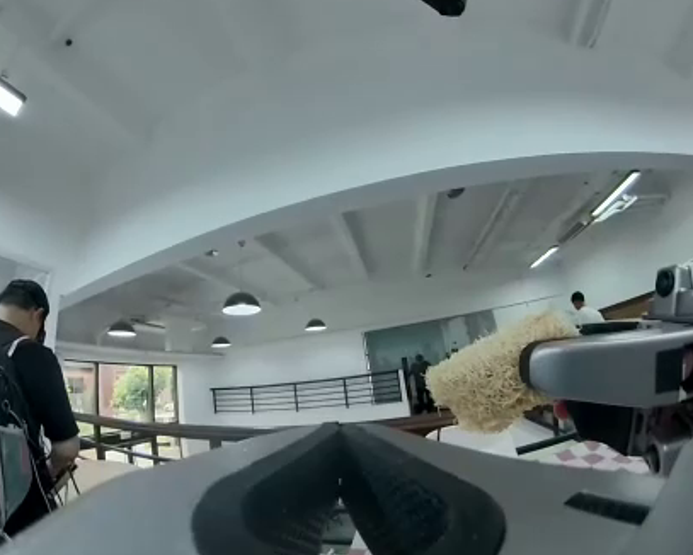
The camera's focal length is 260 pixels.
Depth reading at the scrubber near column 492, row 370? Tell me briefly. Looks like 0.12 metres.
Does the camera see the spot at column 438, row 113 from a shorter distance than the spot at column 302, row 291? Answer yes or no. Yes
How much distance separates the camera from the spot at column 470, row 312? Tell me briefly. 6.66 metres, roughly.
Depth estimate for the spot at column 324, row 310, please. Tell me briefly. The spot at column 324, row 310 sits about 7.21 metres away.
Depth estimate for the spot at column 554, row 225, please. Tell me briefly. I'd estimate 5.05 metres.
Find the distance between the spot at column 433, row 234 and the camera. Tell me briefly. Close to 5.28 metres.
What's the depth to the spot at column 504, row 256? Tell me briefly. Somewhere near 6.40 metres.
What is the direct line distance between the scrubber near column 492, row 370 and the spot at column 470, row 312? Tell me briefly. About 7.39 metres, straight-line.
